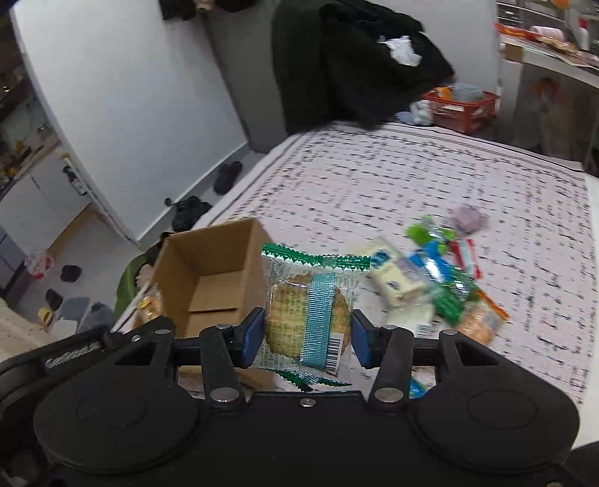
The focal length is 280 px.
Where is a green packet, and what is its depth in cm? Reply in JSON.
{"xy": [310, 291], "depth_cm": 13.3}
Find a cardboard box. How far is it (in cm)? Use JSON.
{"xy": [209, 278], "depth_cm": 43.2}
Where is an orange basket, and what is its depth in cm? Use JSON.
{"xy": [467, 119], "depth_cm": 50.2}
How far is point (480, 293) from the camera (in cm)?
26.5
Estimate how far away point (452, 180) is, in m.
0.431
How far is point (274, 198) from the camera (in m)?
0.529
